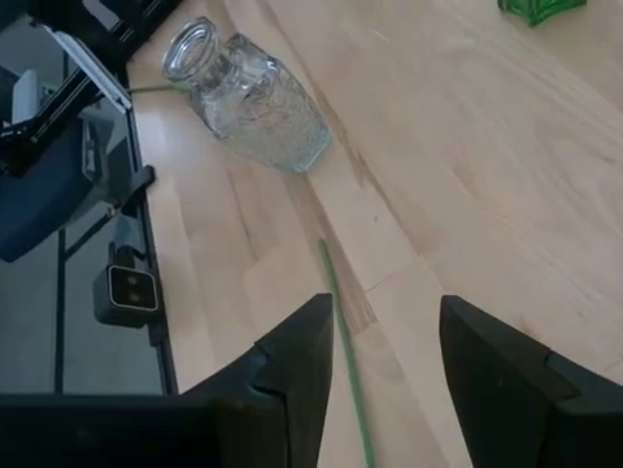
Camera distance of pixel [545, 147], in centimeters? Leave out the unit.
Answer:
24.2
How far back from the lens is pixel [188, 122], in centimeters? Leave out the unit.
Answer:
49.2
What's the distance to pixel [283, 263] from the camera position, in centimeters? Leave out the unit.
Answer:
33.5
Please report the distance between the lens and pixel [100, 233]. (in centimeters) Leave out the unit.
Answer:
235.8
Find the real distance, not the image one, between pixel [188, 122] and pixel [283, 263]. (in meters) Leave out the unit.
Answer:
0.247
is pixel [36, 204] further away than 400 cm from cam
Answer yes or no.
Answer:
no
